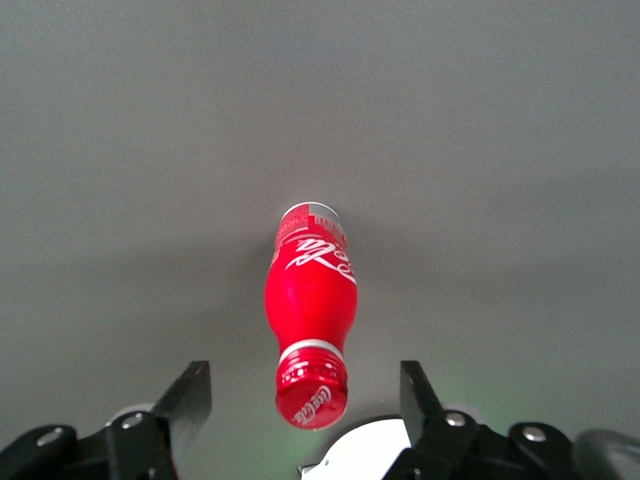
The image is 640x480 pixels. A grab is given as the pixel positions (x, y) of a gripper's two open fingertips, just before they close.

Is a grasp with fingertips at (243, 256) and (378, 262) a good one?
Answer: No

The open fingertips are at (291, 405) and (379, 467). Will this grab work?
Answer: No

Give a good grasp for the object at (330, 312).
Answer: [[254, 294], [383, 378]]

